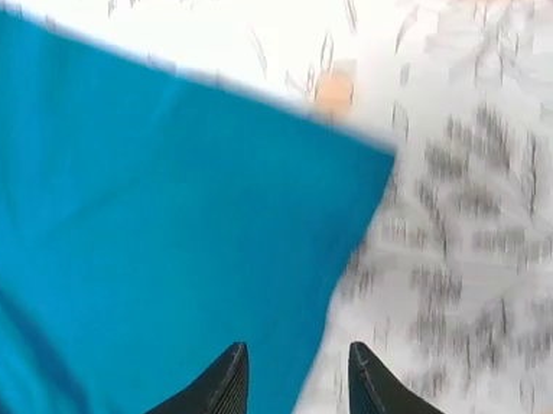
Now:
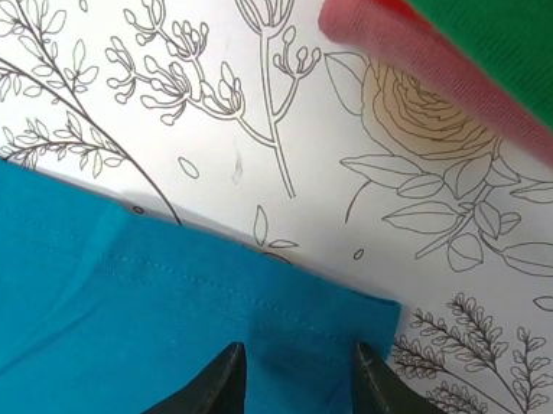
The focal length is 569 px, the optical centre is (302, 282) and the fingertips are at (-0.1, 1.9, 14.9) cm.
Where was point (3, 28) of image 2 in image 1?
out of view
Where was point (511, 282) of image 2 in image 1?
[524, 89]
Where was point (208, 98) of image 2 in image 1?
out of view
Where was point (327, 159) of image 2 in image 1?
out of view
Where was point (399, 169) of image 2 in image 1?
[441, 1]
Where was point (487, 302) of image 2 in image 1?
[504, 108]
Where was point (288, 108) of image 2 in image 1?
out of view
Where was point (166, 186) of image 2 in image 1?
[251, 17]
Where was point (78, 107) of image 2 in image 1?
out of view
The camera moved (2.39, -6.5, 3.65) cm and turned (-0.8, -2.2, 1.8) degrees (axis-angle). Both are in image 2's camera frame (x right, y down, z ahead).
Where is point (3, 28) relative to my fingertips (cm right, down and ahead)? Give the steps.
Match in image 1: out of view, so can't triangulate
Depth by eye ≈ 14.9 cm
Right of the camera = (x - centre x) × depth / focal length = (3 - 302) × 14.9 / 569 = -7.8 cm
Down from the camera = (y - centre y) × depth / focal length = (28 - 282) × 14.9 / 569 = -6.7 cm
From the fingertips = (right, down, depth) - fingertips = (-7.8, -6.7, 14.9) - (-0.1, 1.9, 14.9) = (-7.7, -8.6, 0.0) cm
Would closing now pinch that exact spot? no
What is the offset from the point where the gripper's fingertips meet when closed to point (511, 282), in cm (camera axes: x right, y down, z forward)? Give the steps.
Match in image 1: (524, 89)
Lens distortion: small
Corrected for the turn = (524, 89) rotated by (0.8, 2.2, -1.8) degrees = (544, 70)
Shift in y = 70 - 282 = -212 px
Pixels from centre = 70 - 282 = -212 px
Depth = (focal length × move down - pixels from centre × move ahead) / shift = (569 × (-6.5) - (-212) × 3.65) / (-212) = (-3698.5 - (-773.8)) / (-212) = -2924.7 / (-212) = 13.8 cm
Right of the camera = (x - centre x) × depth / focal length = (511 - 302) × 13.8 / 569 = 5.1 cm
Down from the camera = (y - centre y) × depth / focal length = (282 - 282) × 13.8 / 569 = 0.0 cm
From the fingertips = (right, down, depth) - fingertips = (5.1, 0.0, 13.8) - (-0.1, 1.9, 14.9) = (5.2, -1.9, -1.1) cm
Would closing now pinch that exact spot? no
